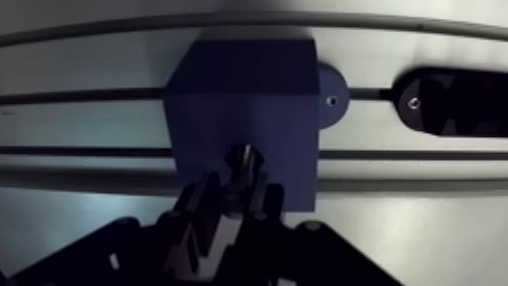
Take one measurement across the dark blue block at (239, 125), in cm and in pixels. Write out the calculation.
Actual size: about 7.3 cm
Edges: (168, 125), (318, 125)
Apparent size = 318 - 168 = 150 px
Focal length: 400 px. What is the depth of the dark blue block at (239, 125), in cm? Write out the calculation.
Depth = focal length * actual size / apparent size = 400 * 7.3 / 150 = 19.5 cm
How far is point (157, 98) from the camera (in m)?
0.26
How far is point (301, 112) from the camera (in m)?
0.18
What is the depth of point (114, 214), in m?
0.30
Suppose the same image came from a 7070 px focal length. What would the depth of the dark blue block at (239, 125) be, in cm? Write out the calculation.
Depth = focal length * actual size / apparent size = 7070 * 7.3 / 150 = 344.1 cm
